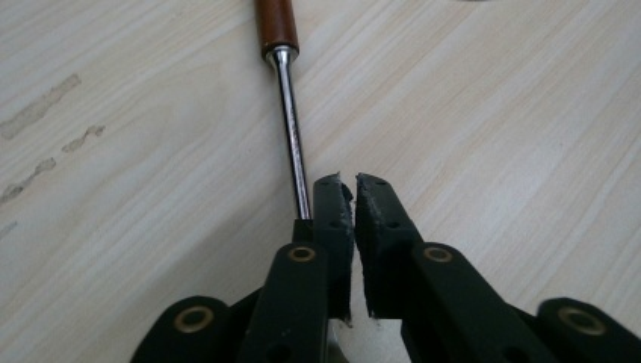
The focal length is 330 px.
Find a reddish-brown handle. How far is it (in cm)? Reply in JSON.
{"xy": [277, 31], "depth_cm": 14.4}
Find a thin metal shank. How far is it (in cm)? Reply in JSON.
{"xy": [281, 56], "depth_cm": 14.4}
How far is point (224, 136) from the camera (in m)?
0.146
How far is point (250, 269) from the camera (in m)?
0.135
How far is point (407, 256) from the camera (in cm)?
7.5
